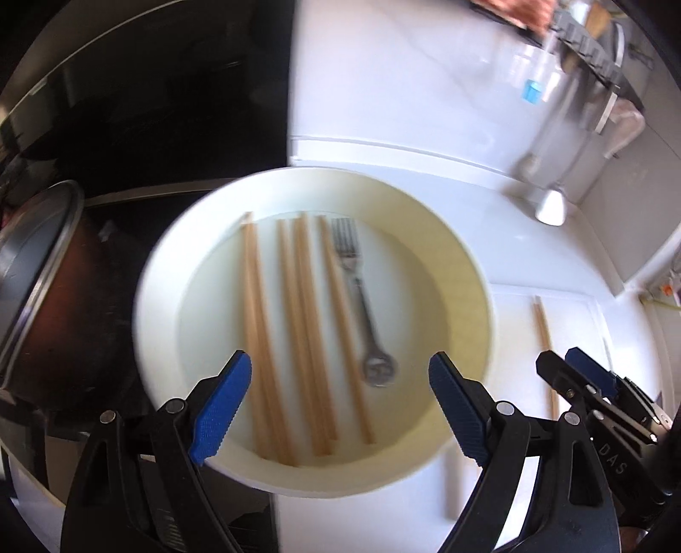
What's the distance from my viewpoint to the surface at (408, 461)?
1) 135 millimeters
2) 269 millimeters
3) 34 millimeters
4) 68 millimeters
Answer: 1)
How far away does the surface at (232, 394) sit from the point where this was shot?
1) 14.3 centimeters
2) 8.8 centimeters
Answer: 2)
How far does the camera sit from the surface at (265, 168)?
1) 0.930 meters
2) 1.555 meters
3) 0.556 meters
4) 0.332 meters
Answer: 4)
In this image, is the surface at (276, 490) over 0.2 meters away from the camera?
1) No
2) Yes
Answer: 1)
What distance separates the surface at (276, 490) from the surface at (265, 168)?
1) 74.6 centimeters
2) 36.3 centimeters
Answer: 2)
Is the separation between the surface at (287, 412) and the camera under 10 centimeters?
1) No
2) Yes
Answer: 1)
